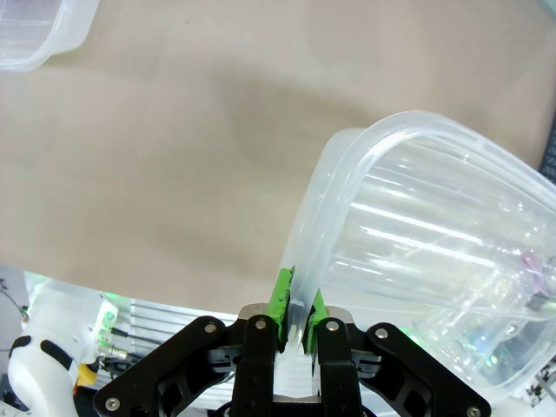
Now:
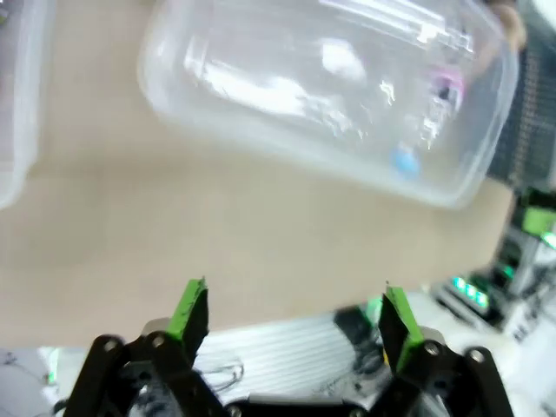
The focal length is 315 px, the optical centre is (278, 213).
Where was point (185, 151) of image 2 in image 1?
[253, 81]
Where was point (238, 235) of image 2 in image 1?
[285, 200]
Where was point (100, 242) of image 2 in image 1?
[121, 161]
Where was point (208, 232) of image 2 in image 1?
[252, 185]
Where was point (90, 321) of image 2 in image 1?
[83, 253]
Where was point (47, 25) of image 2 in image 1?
out of view
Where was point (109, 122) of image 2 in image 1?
[175, 24]
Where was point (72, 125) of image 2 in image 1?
[133, 18]
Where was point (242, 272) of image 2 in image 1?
[277, 246]
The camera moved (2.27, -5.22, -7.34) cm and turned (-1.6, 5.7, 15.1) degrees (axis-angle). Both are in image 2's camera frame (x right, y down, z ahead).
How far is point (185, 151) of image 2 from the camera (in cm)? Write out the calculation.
Match in image 1: (253, 81)
Lens distortion: too large to triangulate
Estimated depth: about 36.2 cm
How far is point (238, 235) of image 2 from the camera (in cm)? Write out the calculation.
Match in image 1: (285, 200)
Lens distortion: small
Corrected for the turn = (285, 200) rotated by (1.6, -5.7, -15.1) degrees = (249, 194)
Parallax in y = 194 - 235 = -41 px
Pixels from centre = 194 - 213 = -19 px
Depth = (focal length * move down - pixels from centre * move ahead) / parallax = (315 * (-5.22) - (-19) * (-7.34)) / (-41) = (-1644.3 - 139.46) / (-41) = -1783.76 / (-41) = 43.5 cm
